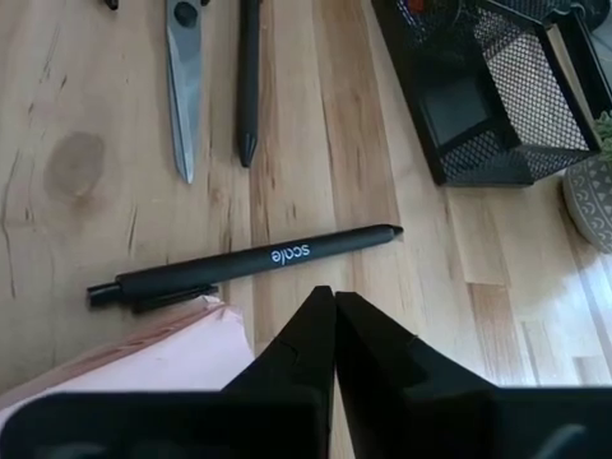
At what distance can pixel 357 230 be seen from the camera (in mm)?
194

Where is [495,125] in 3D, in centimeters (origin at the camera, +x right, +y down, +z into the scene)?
(9.9, -5.4, 21.8)

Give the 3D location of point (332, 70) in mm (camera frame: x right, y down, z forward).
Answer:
(15, -90, 234)

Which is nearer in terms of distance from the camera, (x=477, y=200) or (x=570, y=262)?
(x=477, y=200)

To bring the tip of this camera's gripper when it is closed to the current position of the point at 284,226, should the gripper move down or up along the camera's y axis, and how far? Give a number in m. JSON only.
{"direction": "up", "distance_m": 0.020}

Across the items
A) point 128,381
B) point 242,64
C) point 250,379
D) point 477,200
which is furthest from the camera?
point 477,200

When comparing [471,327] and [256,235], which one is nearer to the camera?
[256,235]

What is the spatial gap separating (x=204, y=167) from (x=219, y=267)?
0.045 metres

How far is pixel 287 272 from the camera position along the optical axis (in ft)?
0.563

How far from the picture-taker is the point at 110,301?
0.128 metres

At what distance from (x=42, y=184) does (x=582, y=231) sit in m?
0.354

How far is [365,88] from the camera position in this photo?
24.5 cm

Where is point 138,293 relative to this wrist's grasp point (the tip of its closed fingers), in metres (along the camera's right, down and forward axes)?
(-0.062, 0.001, 0.021)

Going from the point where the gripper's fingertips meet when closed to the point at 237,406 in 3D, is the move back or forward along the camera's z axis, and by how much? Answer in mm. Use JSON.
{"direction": "back", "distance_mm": 75}

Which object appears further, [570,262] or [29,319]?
[570,262]

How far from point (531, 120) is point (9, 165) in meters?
0.312

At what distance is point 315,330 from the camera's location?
78mm

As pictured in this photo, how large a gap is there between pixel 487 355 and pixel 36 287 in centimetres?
21.0

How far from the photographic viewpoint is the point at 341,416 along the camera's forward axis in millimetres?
162

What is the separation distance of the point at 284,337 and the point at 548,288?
0.864ft

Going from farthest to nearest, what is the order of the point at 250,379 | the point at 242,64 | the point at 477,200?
the point at 477,200, the point at 242,64, the point at 250,379

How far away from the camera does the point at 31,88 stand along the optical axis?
14.1 cm

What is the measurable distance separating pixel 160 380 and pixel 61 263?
0.052 m

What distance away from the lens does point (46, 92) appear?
14.3cm

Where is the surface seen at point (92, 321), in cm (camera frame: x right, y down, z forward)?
(-6.6, 2.9, 12.7)

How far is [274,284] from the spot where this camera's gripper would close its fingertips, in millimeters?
61

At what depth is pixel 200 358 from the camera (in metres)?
0.115
